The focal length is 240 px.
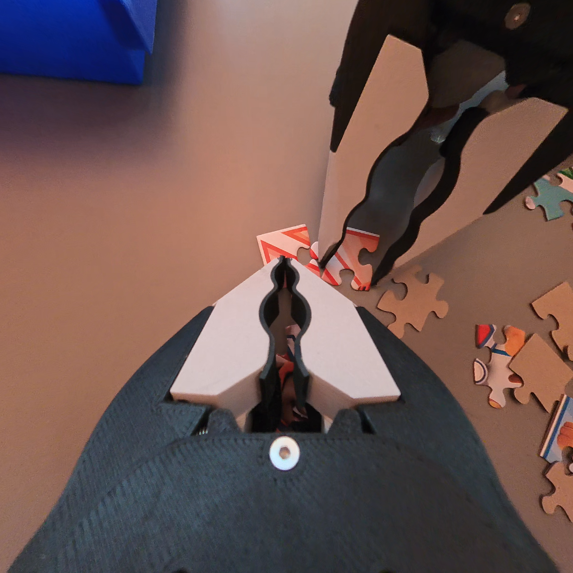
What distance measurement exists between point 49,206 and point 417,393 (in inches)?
8.43

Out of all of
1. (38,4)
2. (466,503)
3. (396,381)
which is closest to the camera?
(466,503)

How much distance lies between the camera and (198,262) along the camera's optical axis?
0.497ft

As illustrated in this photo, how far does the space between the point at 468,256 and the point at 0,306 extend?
0.294m

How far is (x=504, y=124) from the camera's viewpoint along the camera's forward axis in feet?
0.300

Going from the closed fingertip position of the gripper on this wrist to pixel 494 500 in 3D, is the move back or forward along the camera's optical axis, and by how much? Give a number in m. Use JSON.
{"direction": "back", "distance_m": 0.106}

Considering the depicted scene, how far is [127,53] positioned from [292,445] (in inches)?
8.39

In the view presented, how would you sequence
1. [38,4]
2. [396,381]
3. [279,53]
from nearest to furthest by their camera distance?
[396,381], [38,4], [279,53]

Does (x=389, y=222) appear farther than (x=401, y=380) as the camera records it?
Yes

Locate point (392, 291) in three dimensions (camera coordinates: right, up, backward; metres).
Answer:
(0.070, -0.003, -0.159)

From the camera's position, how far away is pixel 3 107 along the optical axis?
0.153 meters

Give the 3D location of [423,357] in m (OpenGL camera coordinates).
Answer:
(0.089, -0.046, -0.155)

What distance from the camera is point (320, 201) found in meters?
0.163

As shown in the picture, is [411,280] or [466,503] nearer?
[466,503]

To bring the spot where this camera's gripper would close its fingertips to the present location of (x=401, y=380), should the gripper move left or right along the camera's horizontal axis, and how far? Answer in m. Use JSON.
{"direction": "right", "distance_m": 0.032}

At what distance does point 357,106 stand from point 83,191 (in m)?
0.166

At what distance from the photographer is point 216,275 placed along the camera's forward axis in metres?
0.151

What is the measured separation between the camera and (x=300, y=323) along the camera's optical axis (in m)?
0.106

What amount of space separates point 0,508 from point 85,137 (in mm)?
216

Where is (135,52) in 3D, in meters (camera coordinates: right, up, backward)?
(-0.092, 0.143, -0.146)

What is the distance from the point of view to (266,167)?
6.41 inches

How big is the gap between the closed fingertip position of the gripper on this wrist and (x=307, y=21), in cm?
18.5

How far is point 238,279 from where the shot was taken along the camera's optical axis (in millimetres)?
152

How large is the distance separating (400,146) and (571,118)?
0.320ft

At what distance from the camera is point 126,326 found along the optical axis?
0.470 ft

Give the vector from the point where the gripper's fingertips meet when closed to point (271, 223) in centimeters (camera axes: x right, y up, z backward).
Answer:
(-1.0, 2.6, -0.7)

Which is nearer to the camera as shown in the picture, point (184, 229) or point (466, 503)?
point (466, 503)
